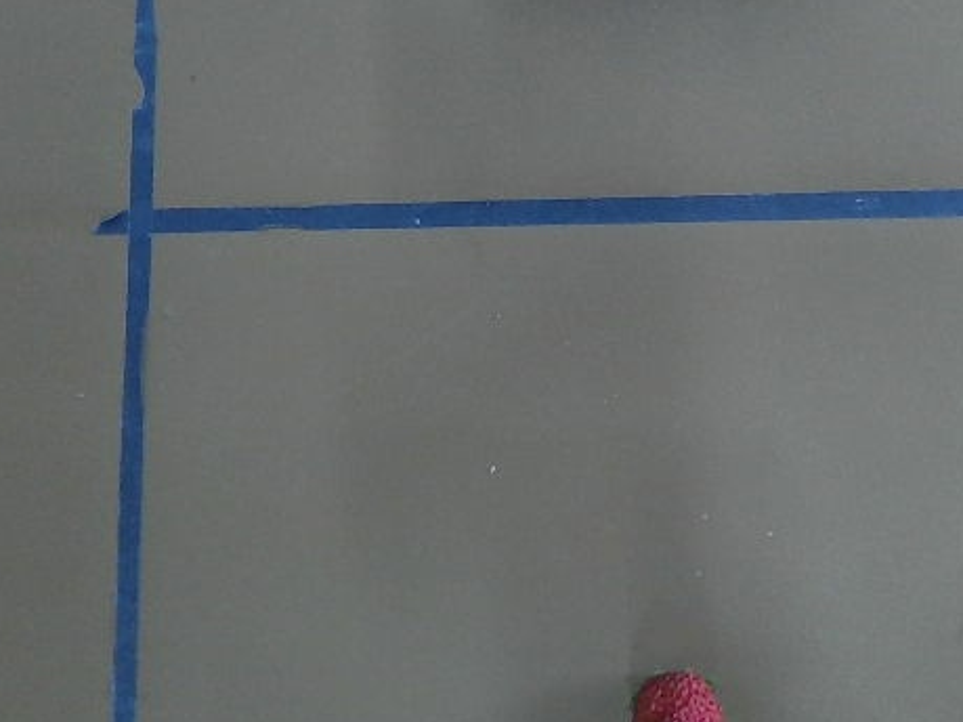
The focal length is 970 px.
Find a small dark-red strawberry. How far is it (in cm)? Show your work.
Pixel: (674, 702)
Edges: (632, 699), (716, 699)
Size in the image = 716 - 632 = 84 px
Real size ≈ 2.9 cm
Distance from the camera = focal length × real size / size in the image = 970 × 2.9 / 84 = 33.5 cm
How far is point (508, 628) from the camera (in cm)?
35.5
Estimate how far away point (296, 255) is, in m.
0.376
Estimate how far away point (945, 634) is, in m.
0.338
